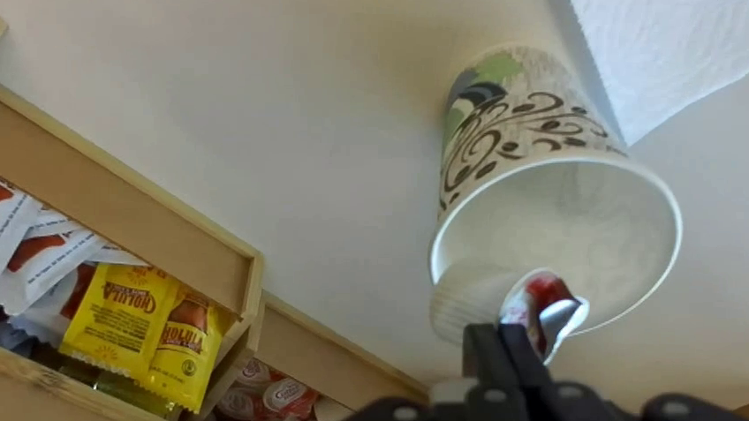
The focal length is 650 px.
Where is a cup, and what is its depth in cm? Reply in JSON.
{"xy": [556, 206], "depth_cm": 29.9}
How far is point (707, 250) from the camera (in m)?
0.389
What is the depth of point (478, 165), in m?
0.225
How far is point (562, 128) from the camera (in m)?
0.223
